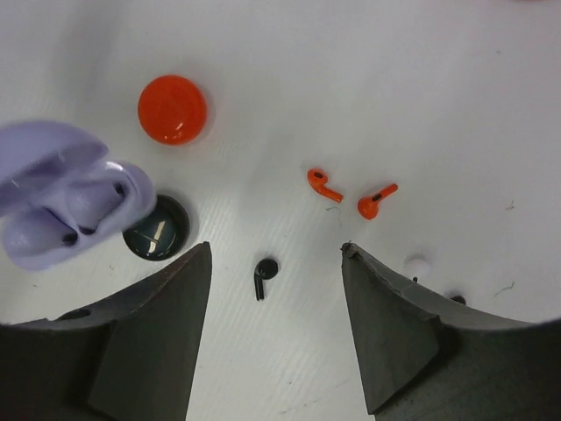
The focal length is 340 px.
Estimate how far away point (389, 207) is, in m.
0.25
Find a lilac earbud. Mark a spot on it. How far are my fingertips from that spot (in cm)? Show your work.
Where the fingertips would meet: pixel (276, 250), depth ≈ 14.9 cm
Lilac earbud: pixel (90, 199), depth ≈ 10.1 cm
Forward = object depth - fingertip depth = 10.1 - 14.9 = -4.8 cm
Right of the fingertips ≈ -5.4 cm
Down from the fingertips ≈ -2.0 cm
Distance = sqrt(forward^2 + right^2 + down^2) = sqrt((-4.8)^2 + (-5.4)^2 + (-2.0)^2) = 7.5 cm
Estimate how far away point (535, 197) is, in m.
0.24
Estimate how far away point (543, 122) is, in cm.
23.5
